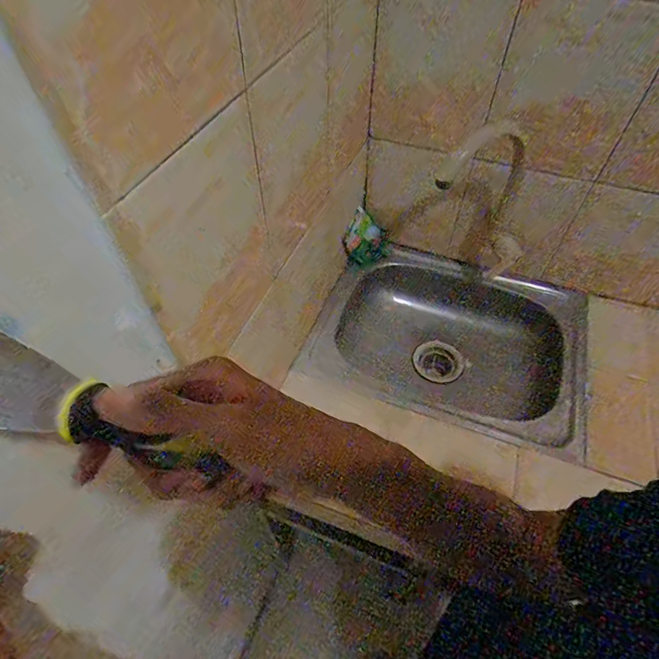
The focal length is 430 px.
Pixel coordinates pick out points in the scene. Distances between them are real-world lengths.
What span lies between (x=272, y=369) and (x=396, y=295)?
0.34 metres

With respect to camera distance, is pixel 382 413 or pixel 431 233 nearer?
pixel 382 413

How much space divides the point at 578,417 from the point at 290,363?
0.47m

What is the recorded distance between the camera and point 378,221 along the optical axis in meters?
0.86

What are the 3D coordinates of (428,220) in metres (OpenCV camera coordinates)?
(0.192, -0.211, 0.826)

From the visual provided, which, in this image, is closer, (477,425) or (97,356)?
(97,356)

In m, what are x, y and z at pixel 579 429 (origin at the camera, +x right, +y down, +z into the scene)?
(0.387, 0.155, 0.662)

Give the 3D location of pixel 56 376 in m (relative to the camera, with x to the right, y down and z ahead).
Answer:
(-0.158, 0.027, 0.247)

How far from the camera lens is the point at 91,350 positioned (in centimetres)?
31.7

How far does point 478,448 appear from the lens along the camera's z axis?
0.69 meters

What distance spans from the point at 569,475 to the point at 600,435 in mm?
78

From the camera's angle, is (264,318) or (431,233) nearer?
(264,318)

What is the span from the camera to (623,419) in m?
0.63

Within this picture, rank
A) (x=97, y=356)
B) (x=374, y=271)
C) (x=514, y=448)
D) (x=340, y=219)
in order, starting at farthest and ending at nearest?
(x=374, y=271) → (x=340, y=219) → (x=514, y=448) → (x=97, y=356)

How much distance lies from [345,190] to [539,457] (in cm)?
57.1

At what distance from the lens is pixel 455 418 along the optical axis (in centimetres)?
70.5

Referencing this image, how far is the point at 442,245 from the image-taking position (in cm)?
86.9

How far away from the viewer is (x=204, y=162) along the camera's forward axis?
2.241 ft

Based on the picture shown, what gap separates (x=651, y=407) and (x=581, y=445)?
4.36 inches

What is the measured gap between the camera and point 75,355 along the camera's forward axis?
0.31m

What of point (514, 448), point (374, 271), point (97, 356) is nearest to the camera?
point (97, 356)

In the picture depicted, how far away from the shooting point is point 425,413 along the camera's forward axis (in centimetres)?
71.6

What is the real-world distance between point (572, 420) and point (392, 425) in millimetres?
280
